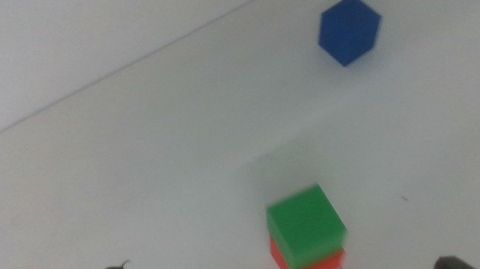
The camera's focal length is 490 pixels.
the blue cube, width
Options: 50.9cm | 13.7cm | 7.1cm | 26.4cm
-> 7.1cm
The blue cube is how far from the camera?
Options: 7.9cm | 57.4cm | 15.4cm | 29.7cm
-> 57.4cm
